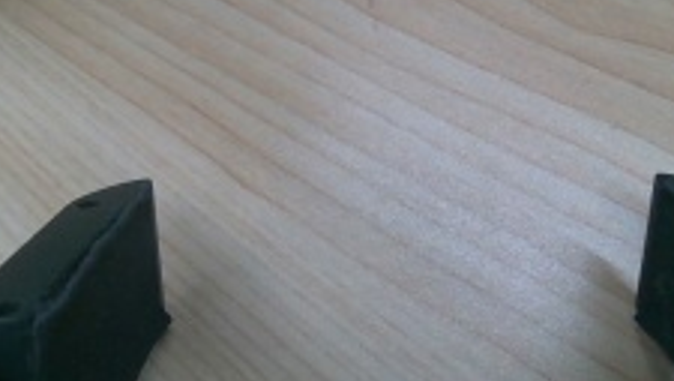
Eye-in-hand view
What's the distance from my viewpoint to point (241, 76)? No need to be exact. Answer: 13cm
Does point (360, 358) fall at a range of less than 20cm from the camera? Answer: yes
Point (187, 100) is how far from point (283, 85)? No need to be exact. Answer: 2cm
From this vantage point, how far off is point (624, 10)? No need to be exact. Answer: 14cm
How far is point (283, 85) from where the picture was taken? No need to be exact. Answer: 13cm
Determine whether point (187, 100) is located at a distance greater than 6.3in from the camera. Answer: no
